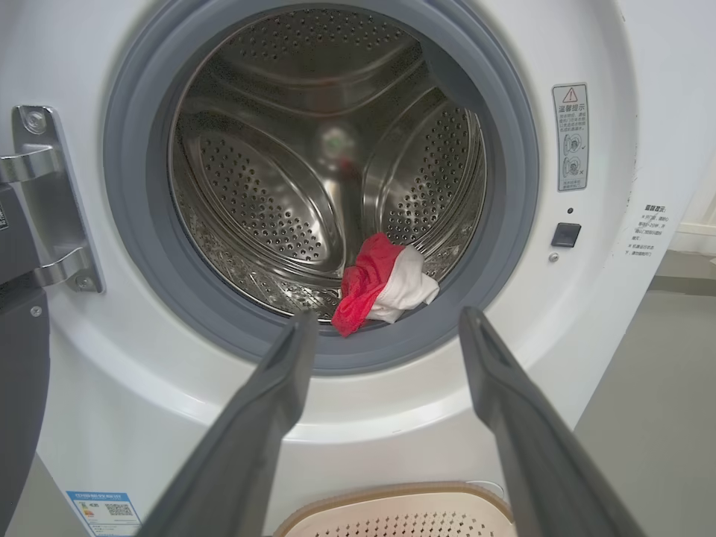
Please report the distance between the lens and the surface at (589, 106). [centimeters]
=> 25.7 centimeters
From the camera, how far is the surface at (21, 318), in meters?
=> 0.257 meters
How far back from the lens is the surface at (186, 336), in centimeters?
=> 34.7 centimeters
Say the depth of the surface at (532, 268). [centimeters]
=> 32.7 centimeters
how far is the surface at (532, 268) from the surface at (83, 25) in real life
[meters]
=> 0.380 meters
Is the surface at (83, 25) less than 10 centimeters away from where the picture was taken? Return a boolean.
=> false
